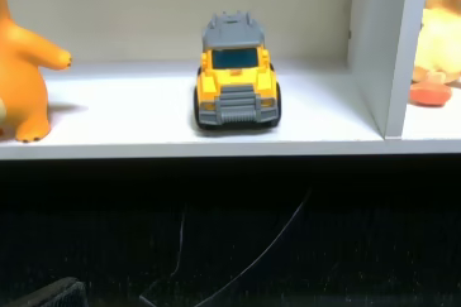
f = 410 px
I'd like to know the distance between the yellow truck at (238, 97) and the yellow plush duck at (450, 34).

The Euclidean distance from the yellow truck at (238, 97) to the yellow plush duck at (450, 34) measures 18.8 centimetres.

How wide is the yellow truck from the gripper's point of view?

From the image, the width of the yellow truck is estimated at 5.2 centimetres.

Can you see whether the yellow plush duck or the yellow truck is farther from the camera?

Of the yellow plush duck and the yellow truck, the one with the larger depth is the yellow plush duck.

